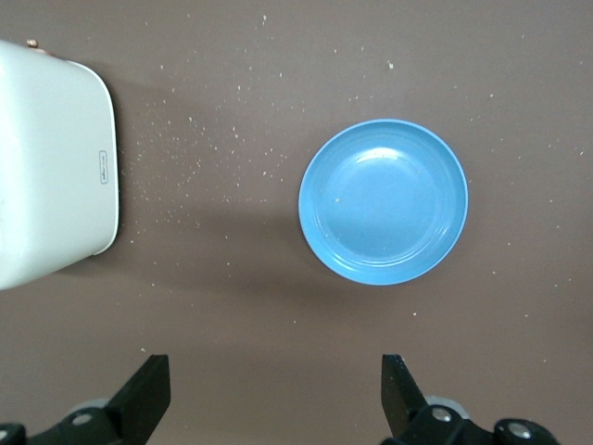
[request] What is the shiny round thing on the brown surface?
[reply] A blue plate
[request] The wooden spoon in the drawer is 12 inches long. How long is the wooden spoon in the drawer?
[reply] 12 inches
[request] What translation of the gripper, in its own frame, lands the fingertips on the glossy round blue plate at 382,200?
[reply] right by 4.4 inches / up by 2.7 inches / forward by 11.1 inches
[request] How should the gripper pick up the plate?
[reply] Grip it gently by the rim and keep it level while lifting.
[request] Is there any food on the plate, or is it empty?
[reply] The plate has no food on it and looks empty.
